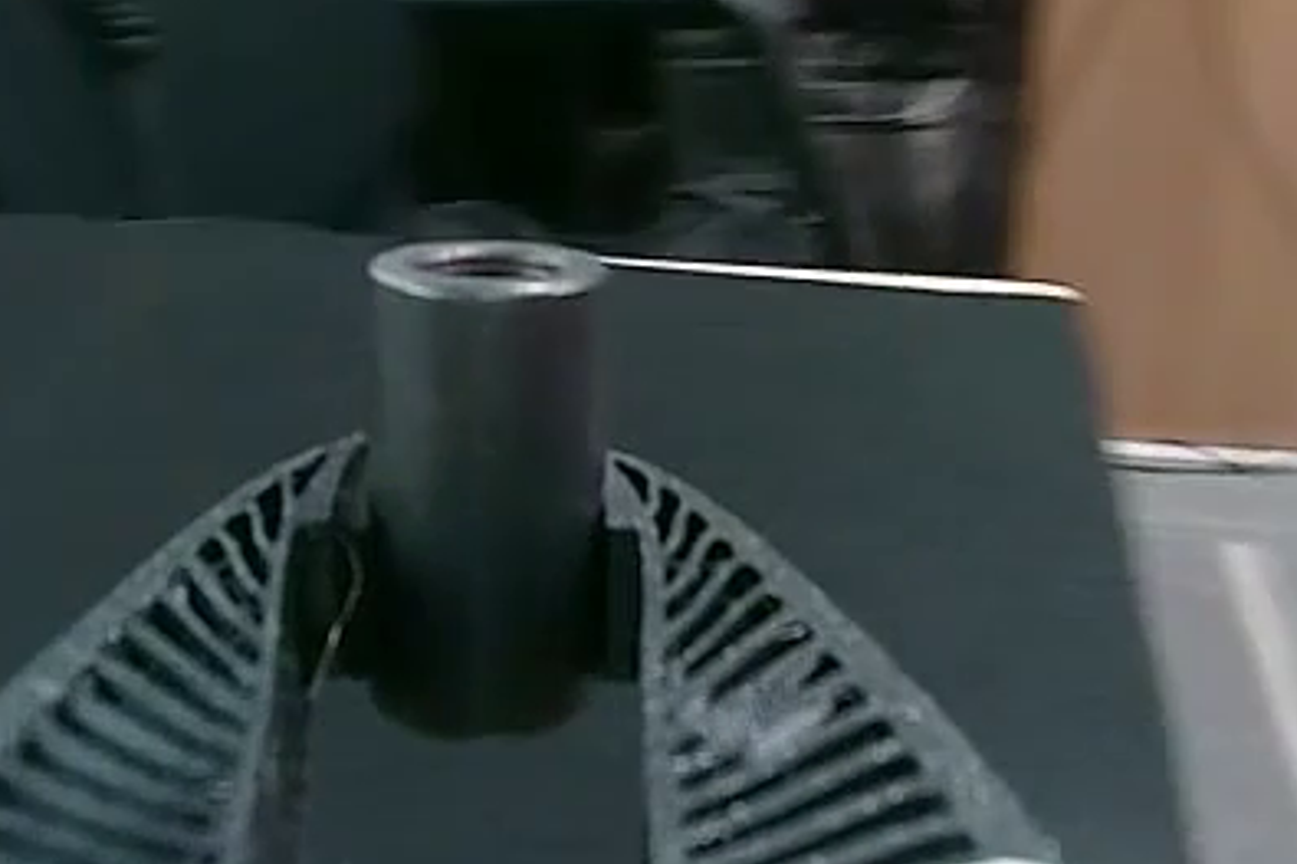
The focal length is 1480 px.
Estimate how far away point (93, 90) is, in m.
0.756
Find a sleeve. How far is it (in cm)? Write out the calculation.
Location: (487, 353)
Edges: (364, 488), (603, 490)
Size in pixels = sqrt((603 - 364)**2 + (490 - 488)**2) = 239 px
Real size ~ 2.0 cm
Distance = focal length * real size / size in pixels = 1480 * 2.0 / 239 = 12.4 cm
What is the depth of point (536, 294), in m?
0.117
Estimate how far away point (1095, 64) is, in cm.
131.3
